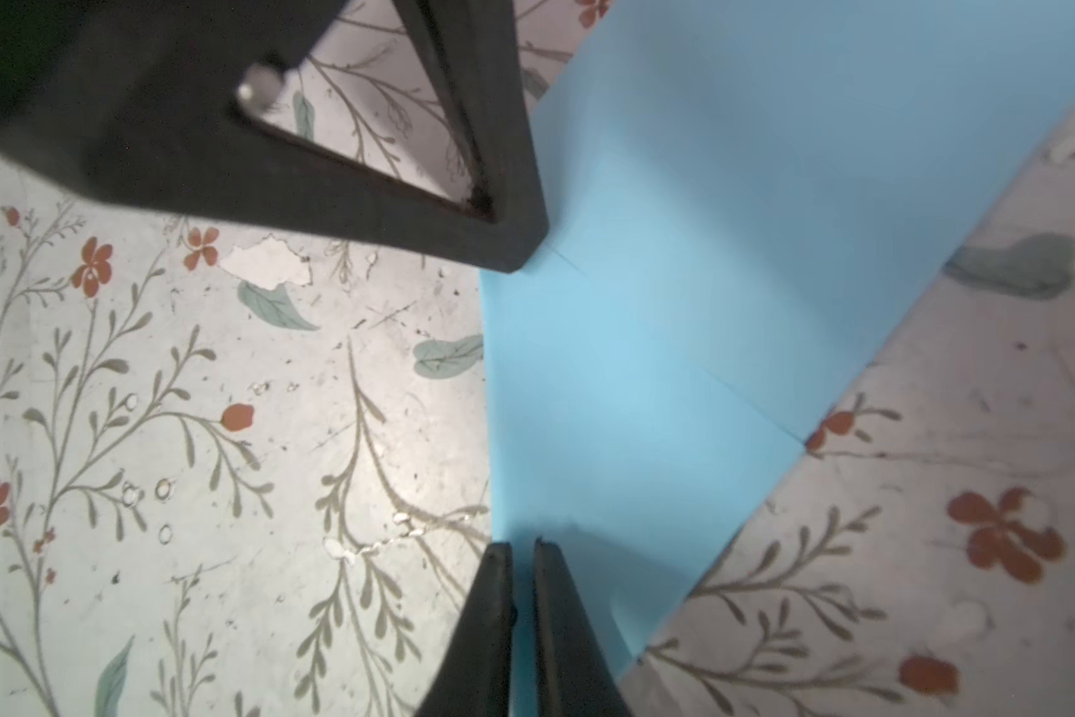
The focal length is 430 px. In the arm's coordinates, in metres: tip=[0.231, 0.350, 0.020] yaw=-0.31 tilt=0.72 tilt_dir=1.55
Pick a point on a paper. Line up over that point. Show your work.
Paper: pixel (797, 113)
Spot straight below the gripper: (524, 563)
Gap right in the picture ≈ 0.068 m
Gap up in the picture ≈ 0.097 m
Picture right, in the arm's axes = (cos(yaw), sin(yaw)) = (cos(-0.31), sin(-0.31)) = (0.952, -0.305)
Picture up, in the arm's axes = (-sin(yaw), cos(yaw)) = (0.305, 0.952)
Move = gap right × picture right + gap up × picture up = 0.068 × (0.952, -0.305) + 0.097 × (0.305, 0.952) = (0.094, 0.072) m
Goal = tip + move = (0.231, 0.350) + (0.094, 0.072) = (0.325, 0.422) m
Distance to move = √(0.094² + 0.072²) = 0.118 m
Lined up already (within 0.02 m)? 0.118 ≥ 0.02, so no
